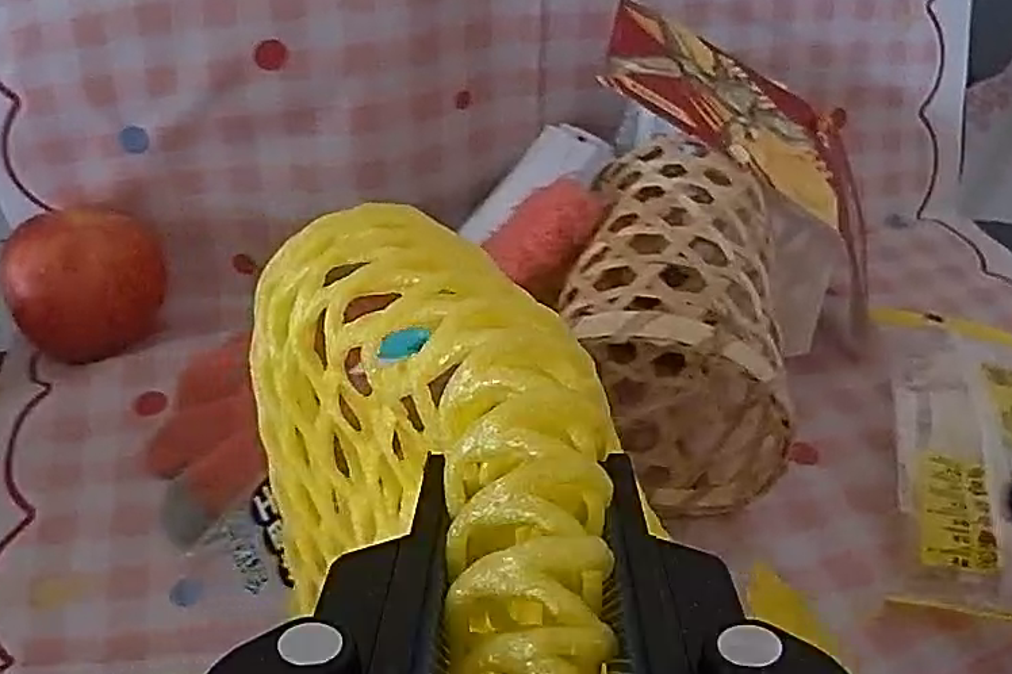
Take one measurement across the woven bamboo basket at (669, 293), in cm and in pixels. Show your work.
True span ≈ 13.8 cm
Edges: (651, 145), (691, 513)
Span in pixels = sqrt((691 - 651)^2 + (513 - 145)^2) = 370 px
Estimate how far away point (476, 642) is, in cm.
8.7
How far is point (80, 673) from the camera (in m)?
0.215
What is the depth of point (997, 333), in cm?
40.7
